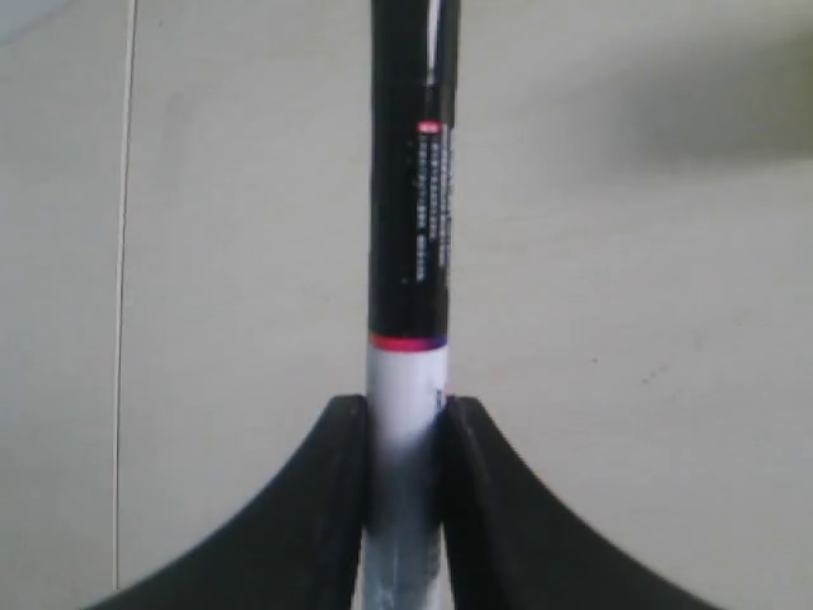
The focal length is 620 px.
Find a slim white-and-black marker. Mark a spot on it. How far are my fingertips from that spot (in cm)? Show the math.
Where the fingertips would meet: at (412, 443), depth ≈ 12.0 cm
Slim white-and-black marker: at (413, 31), depth ≈ 9.6 cm
Ahead = object depth − fingertip depth = 9.6 − 12.0 = -2.4 cm
Right of the fingertips ≈ 0.0 cm
Down from the fingertips ≈ -6.9 cm
Total distance = √(ahead² + right² + down²) = √((-2.4)² + 0.0² + (-6.9)²) = 7.3 cm
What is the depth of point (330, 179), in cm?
38.7
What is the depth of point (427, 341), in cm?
10.3
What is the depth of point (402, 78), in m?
0.10
